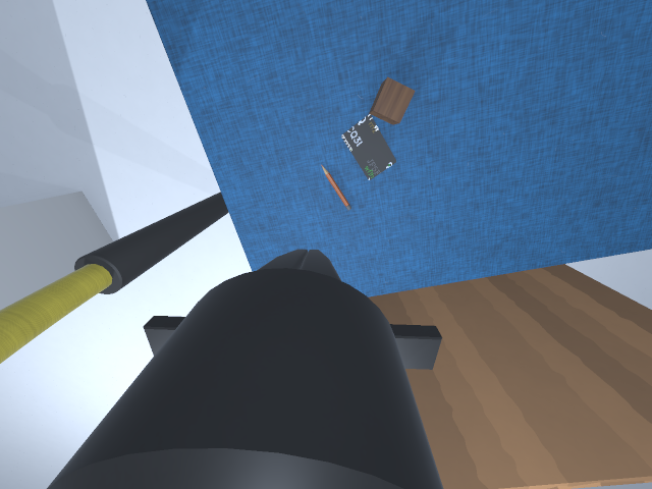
| the card near column 369, row 147 z-depth | 39 cm |
| point column 182, row 36 depth | 33 cm |
| viewer distance to point column 535, row 278 | 83 cm |
| the pencil near column 336, row 188 observed depth | 41 cm |
| line length the cube near column 391, row 101 to point column 108, row 214 | 148 cm |
| depth at point column 523, row 103 | 36 cm |
| 3D dist the card near column 369, row 147 to the pencil near column 336, row 188 | 8 cm |
